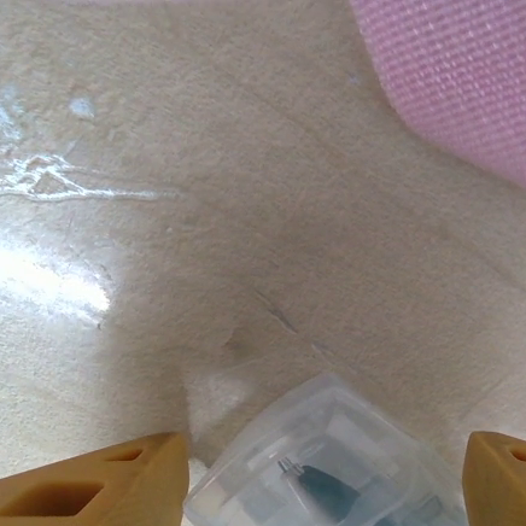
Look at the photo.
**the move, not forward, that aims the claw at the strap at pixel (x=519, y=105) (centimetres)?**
The gripper is lined up with the strap at pixel (x=519, y=105) once it moves 3 centimetres to the right and 6 centimetres up.

